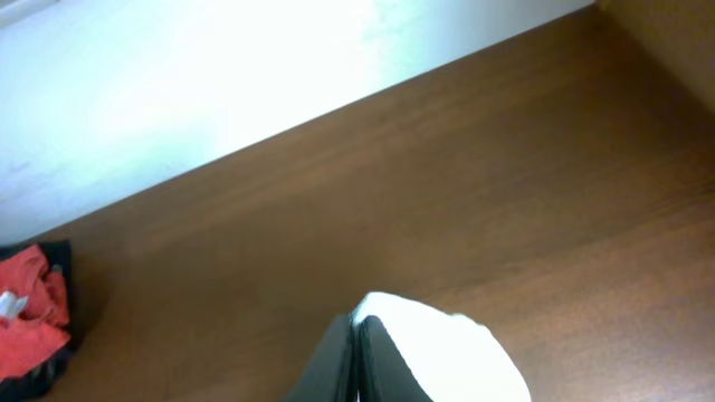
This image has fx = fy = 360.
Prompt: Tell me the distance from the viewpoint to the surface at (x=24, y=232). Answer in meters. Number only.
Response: 0.765

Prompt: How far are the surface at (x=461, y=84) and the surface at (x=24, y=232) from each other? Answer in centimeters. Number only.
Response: 96.1

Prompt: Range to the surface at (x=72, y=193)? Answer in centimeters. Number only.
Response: 71.7

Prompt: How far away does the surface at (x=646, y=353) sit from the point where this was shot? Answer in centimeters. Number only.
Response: 45.2

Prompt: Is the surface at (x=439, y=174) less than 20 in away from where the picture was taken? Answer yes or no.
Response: No.

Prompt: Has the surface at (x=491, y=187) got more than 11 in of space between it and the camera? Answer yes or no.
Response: Yes.

